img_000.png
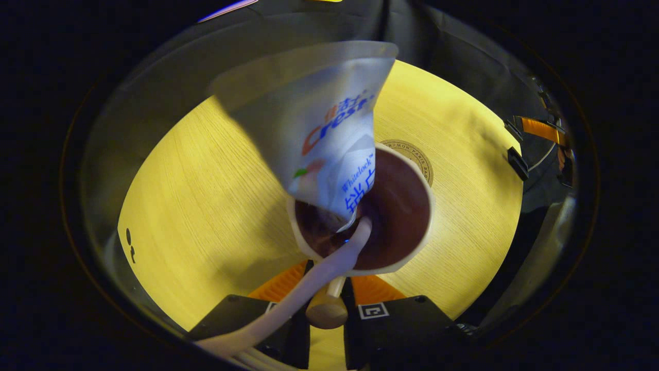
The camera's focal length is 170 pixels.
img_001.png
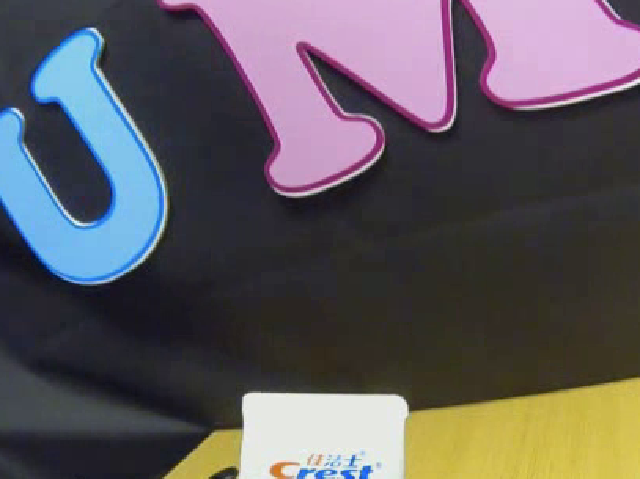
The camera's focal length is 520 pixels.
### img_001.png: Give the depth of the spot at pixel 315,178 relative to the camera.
Roughly 47.0 cm

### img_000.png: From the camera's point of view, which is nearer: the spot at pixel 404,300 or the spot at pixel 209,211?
The spot at pixel 404,300

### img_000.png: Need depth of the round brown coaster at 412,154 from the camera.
Roughly 19.5 cm

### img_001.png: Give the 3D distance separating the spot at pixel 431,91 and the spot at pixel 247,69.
Roughly 16.5 cm

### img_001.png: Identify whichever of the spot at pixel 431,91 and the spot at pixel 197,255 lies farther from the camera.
The spot at pixel 197,255

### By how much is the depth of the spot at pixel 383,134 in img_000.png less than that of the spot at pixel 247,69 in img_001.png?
23.6 cm

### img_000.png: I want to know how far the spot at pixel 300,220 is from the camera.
Roughly 8.6 cm

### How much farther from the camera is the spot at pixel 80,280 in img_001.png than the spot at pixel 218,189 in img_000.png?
42.9 cm

